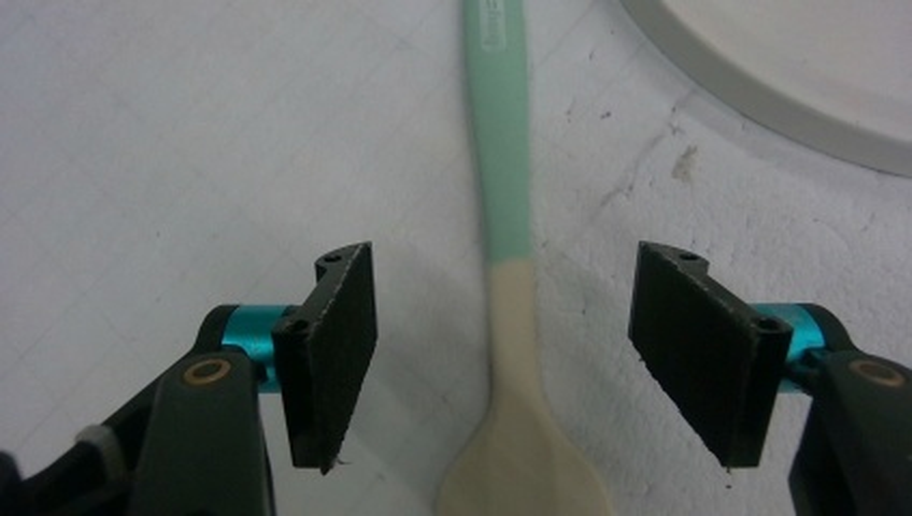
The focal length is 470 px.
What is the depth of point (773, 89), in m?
0.116
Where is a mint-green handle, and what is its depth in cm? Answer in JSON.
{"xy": [495, 26], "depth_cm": 14.2}
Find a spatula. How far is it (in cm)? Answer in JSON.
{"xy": [521, 474], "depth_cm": 10.9}
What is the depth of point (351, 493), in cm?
11.4
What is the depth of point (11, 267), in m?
0.140
